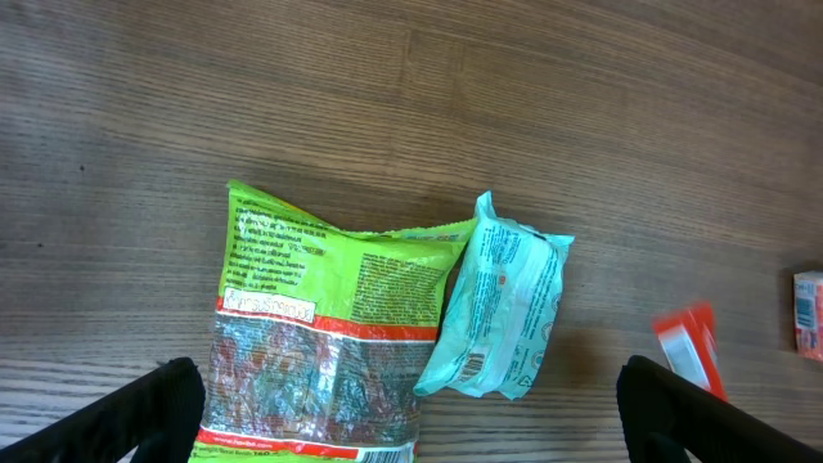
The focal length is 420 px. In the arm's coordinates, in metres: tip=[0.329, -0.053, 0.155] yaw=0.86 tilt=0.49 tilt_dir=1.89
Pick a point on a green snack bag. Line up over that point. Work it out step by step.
Green snack bag: at (329, 295)
Going straight down, the gripper lands at: (343, 284)
Offset right in the image ≈ -0.008 m
Offset up in the image ≈ -0.006 m
Image right, in the arm's axes = (cos(yaw), sin(yaw)) = (cos(0.86), sin(0.86)) = (0.652, 0.758)
Image up, in the arm's axes = (-sin(yaw), cos(yaw)) = (-0.758, 0.652)
Move = offset right * image right + offset up * image up = -0.008 * (0.652, 0.758) + (-0.006) * (-0.758, 0.652) = (-0.001, -0.010) m
New position = tip + move = (0.329, -0.053) + (-0.001, -0.010) = (0.328, -0.063) m
Length of the move = sqrt((-0.001)^2 + (-0.010)^2) = 0.010 m
Lined up before the move (within 0.02 m)? 0.010 < 0.02, so yes
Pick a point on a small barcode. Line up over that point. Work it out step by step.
Small barcode: at (472, 367)
Going straight down, the gripper lands at: (343, 284)
Offset right in the image ≈ 0.074 m
Offset up in the image ≈ -0.051 m
Image right, in the arm's axes = (cos(yaw), sin(yaw)) = (cos(0.86), sin(0.86)) = (0.652, 0.758)
Image up, in the arm's axes = (-sin(yaw), cos(yaw)) = (-0.758, 0.652)
Move = offset right * image right + offset up * image up = 0.074 * (0.652, 0.758) + (-0.051) * (-0.758, 0.652) = (0.087, 0.023) m
New position = tip + move = (0.329, -0.053) + (0.087, 0.023) = (0.416, -0.030) m
Length of the move = sqrt(0.087^2 + 0.023^2) = 0.090 m
Lined up before the move (within 0.02 m)? 0.090 >= 0.02, so no
